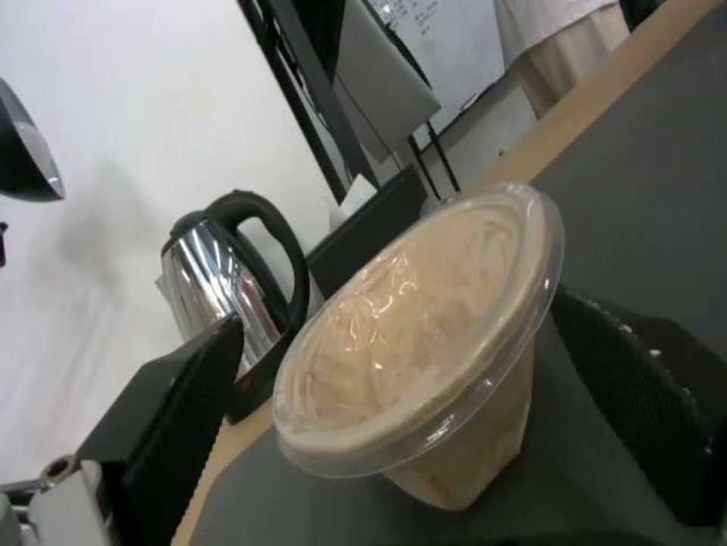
What's the depth of the spot at (185, 309) in this frame?
A) 542 millimeters
B) 1037 millimeters
C) 148 millimeters
D) 284 millimeters
-> A
Estimate the distance that separates the spot at (383, 98) and the spot at (19, 357).
A) 1583 millimeters
B) 5766 millimeters
C) 3022 millimeters
D) 11005 millimeters
-> A
What's the straight distance from the spot at (86, 69) over to the spot at (98, 155)?
A) 104 millimeters
B) 178 millimeters
C) 306 millimeters
-> A
Need to know the nearer one: the spot at (383, 98) or the spot at (98, 155).
A) the spot at (98, 155)
B) the spot at (383, 98)
-> A
How far from the camera would you say the spot at (88, 27) is?
A) 2112 millimeters
B) 588 millimeters
C) 1114 millimeters
D) 310 millimeters
-> B
how far apart the spot at (185, 309) and the spot at (138, 61)
A) 222 millimeters
B) 332 millimeters
-> B
